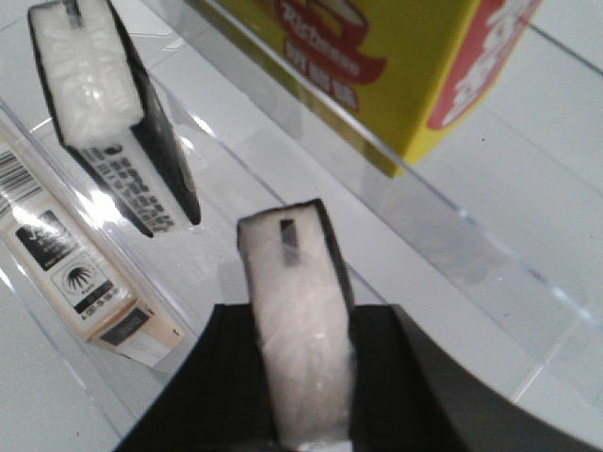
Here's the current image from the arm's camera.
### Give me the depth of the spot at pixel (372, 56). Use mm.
100 mm

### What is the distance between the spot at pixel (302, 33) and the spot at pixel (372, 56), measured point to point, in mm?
23 mm

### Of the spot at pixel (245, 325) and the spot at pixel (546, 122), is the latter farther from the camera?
Yep

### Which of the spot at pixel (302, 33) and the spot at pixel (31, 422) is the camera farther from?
The spot at pixel (31, 422)

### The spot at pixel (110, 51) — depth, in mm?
136 mm

